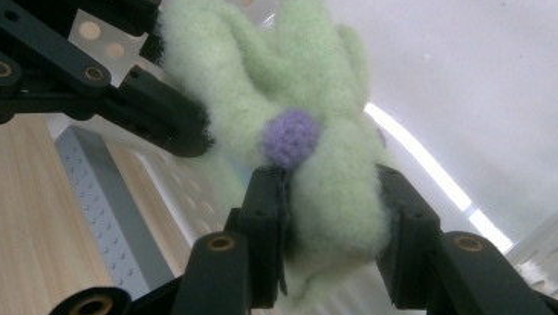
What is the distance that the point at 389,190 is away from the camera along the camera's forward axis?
7.9cm

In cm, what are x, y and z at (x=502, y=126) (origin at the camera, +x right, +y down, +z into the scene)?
(10.6, -1.5, 15.2)

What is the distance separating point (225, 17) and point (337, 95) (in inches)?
2.27

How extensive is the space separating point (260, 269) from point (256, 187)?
0.02 m

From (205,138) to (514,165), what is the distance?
135 mm

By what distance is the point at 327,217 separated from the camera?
0.249 feet

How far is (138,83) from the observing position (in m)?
0.11

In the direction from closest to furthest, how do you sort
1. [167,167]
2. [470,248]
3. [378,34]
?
[470,248]
[378,34]
[167,167]

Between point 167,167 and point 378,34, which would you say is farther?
point 167,167

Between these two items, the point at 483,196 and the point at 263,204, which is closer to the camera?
the point at 263,204

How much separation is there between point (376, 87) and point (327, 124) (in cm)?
10.6

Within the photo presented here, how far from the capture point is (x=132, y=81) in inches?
4.42

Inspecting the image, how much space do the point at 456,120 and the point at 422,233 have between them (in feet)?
0.38

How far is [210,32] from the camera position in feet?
0.38

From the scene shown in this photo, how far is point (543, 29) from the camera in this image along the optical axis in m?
0.16

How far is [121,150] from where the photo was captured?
0.748 ft

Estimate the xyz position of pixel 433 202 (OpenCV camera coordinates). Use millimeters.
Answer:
(73, 21, 152)

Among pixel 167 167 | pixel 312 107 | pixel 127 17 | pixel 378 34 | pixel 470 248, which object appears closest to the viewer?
pixel 470 248

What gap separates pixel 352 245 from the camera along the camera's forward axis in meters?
0.07

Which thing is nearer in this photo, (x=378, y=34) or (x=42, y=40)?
(x=42, y=40)

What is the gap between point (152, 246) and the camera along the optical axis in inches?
4.27

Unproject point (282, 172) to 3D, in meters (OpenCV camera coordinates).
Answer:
(0.001, 0.004, 0.089)

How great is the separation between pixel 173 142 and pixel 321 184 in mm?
71
